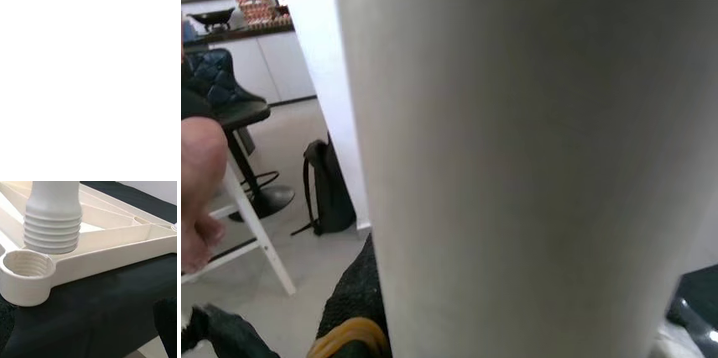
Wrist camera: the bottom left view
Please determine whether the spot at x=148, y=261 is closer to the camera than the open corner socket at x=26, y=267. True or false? False.
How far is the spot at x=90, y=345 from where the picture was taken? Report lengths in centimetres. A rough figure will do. Somewhere near 26 centimetres.
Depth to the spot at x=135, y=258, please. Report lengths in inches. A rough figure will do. Estimated at 15 inches.
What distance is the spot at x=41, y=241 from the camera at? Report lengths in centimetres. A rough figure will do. Its depth is about 21 centimetres.
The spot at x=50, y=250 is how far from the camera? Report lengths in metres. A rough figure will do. Approximately 0.21 metres.
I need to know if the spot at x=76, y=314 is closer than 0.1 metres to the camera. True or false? False.
